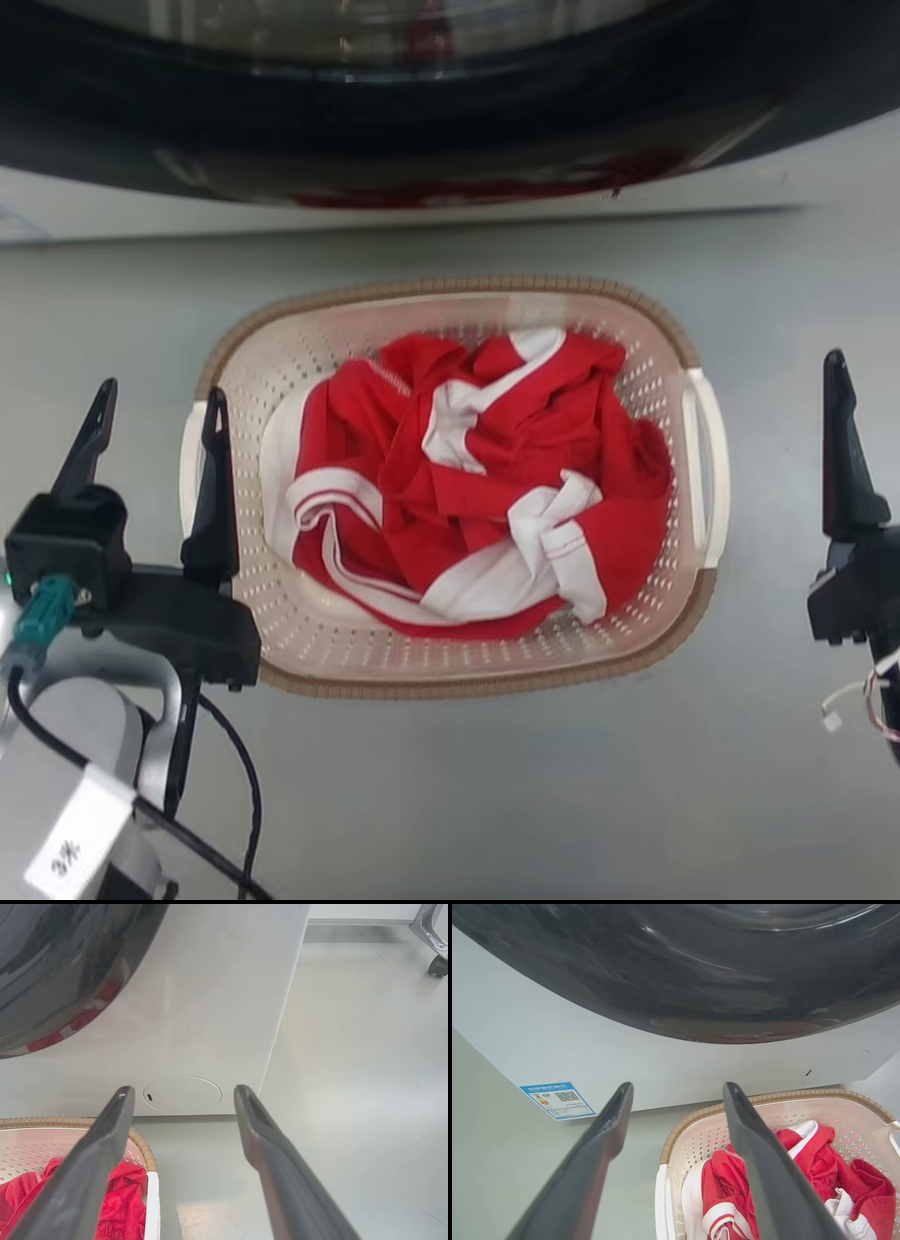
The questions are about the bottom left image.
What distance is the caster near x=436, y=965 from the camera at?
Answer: Around 74.6 centimetres.
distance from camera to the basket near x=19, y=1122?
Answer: 25.6 centimetres from the camera.
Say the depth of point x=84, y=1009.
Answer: About 18.7 centimetres.
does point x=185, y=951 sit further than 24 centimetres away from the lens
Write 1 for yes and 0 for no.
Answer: 0
